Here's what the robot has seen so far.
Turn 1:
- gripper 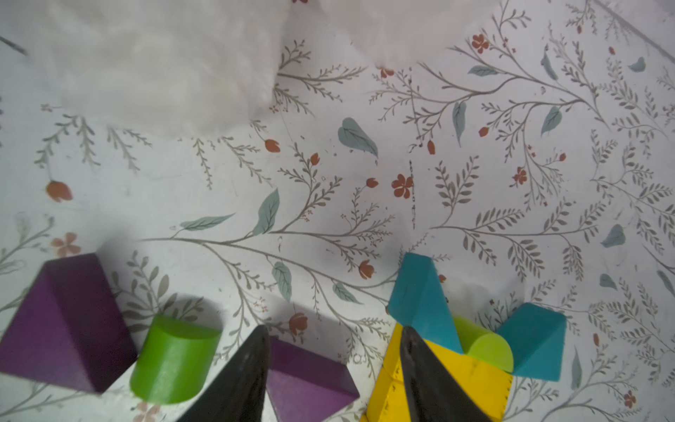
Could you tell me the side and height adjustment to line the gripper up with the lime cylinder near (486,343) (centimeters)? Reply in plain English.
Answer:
9.1 cm right and 4.6 cm down to line up with the lime cylinder near (486,343).
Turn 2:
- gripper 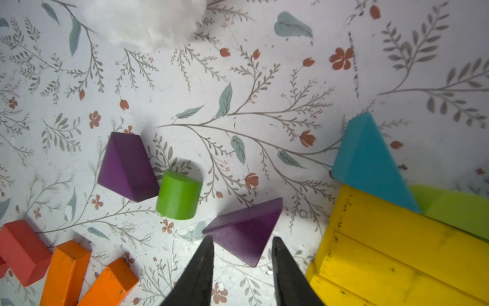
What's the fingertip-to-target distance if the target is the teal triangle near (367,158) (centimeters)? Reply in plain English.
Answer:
roughly 8.4 cm
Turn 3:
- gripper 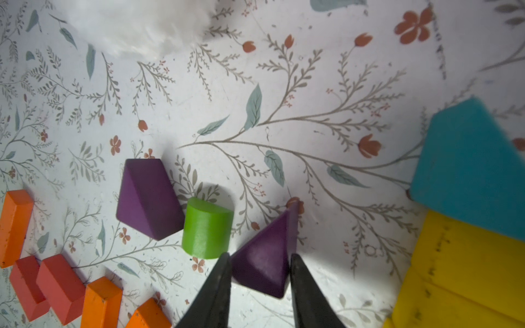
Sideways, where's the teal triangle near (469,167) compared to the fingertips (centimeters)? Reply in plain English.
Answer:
7.4 cm right to line up with the teal triangle near (469,167).
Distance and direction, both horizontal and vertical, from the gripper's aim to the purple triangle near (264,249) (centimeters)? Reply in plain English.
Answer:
The move is 0.1 cm right and 0.6 cm up.
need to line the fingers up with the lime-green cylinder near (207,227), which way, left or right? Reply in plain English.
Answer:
My answer: left.
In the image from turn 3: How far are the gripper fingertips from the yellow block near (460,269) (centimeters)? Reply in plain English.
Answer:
8.6 cm in a straight line.
